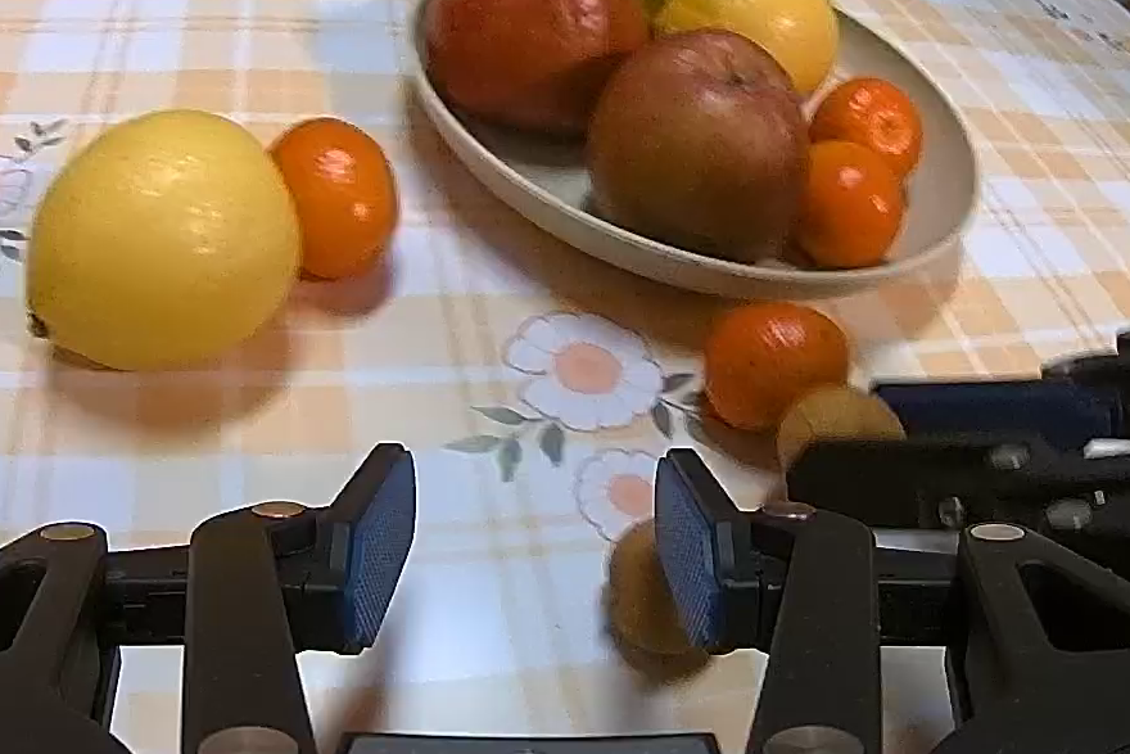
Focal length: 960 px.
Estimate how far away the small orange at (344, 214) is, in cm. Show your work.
Actual size ≈ 4.0 cm
Edges: (320, 118), (359, 270)
Size in pixels = √((359 − 320)² + (270 − 118)²) = 157 px
Distance = focal length × actual size ÷ size in pixels = 960 × 4.0 ÷ 157 = 24.5 cm
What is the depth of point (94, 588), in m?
0.083
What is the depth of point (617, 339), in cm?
24.7
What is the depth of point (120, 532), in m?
0.178
